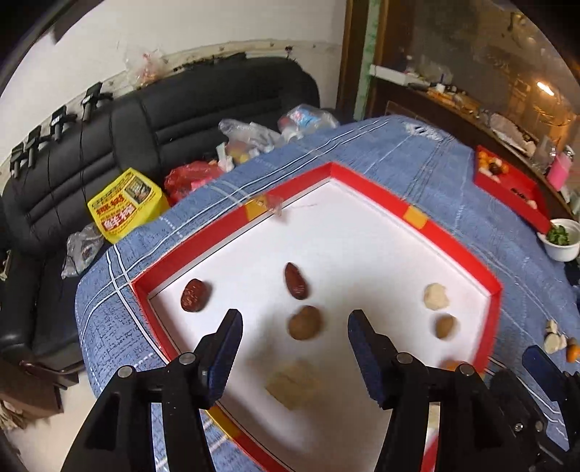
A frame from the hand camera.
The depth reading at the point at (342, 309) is 17.2 cm.
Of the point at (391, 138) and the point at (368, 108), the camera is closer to the point at (391, 138).
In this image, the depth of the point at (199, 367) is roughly 6.9 cm.
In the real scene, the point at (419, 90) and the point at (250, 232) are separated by 98.6 cm, point to point.
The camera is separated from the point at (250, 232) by 21.4 cm.
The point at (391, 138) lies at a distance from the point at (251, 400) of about 49.9 cm.
